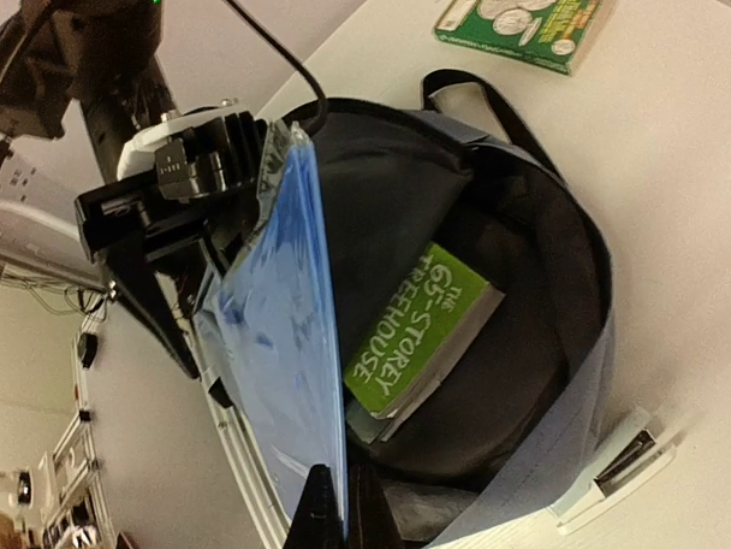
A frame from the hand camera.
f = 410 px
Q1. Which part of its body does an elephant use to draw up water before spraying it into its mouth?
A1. An elephant uses its trunk to draw up water.

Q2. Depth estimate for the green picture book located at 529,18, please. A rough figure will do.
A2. ~382 mm

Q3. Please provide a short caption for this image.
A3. Robot gripper packing a school bag

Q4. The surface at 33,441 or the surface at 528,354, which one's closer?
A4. the surface at 528,354

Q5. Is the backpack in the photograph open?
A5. Yes, it is open.

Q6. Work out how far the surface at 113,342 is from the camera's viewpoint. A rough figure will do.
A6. ~731 mm

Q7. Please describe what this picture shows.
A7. An open backpack lies on a pale surface with a green book inside it, while a shiny blue plastic folder is held beside a black robotic gripper.

